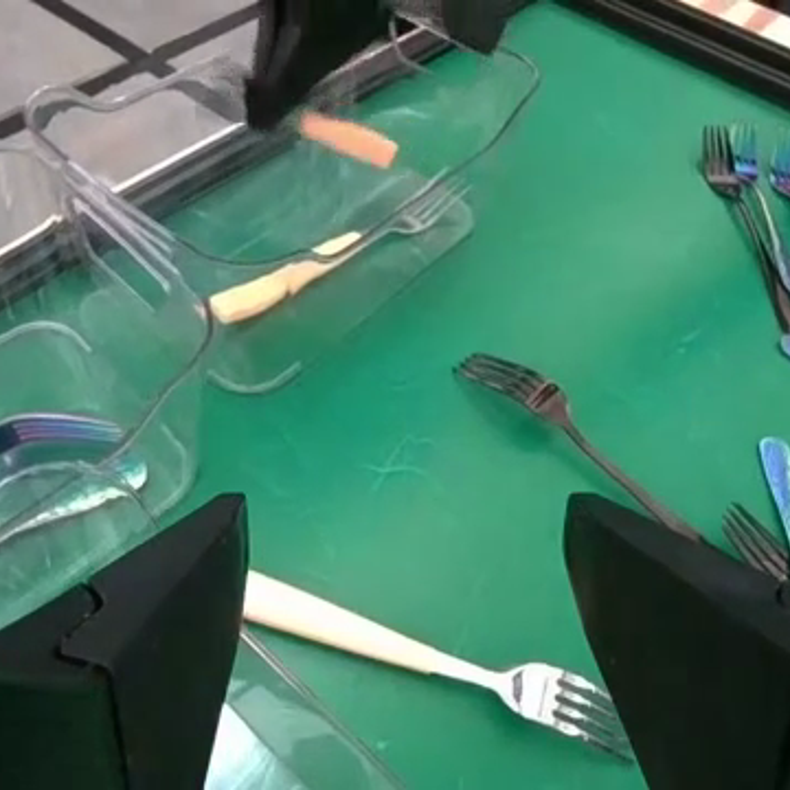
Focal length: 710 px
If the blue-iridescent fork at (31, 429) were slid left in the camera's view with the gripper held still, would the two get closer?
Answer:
no
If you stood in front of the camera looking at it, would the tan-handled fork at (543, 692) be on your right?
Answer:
no
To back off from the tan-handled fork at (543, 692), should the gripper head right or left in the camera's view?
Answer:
left
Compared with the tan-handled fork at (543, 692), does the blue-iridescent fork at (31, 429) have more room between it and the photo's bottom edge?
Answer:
yes
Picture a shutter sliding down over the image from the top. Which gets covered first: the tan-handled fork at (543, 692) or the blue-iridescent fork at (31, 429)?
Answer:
the blue-iridescent fork
